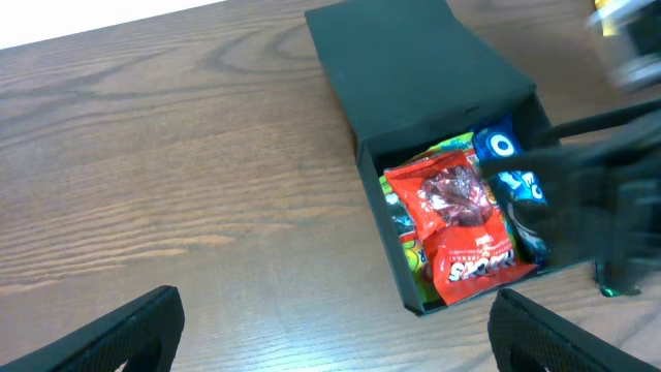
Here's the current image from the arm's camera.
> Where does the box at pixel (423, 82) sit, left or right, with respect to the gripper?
right
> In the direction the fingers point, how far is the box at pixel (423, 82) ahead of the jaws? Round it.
roughly 0.33 m
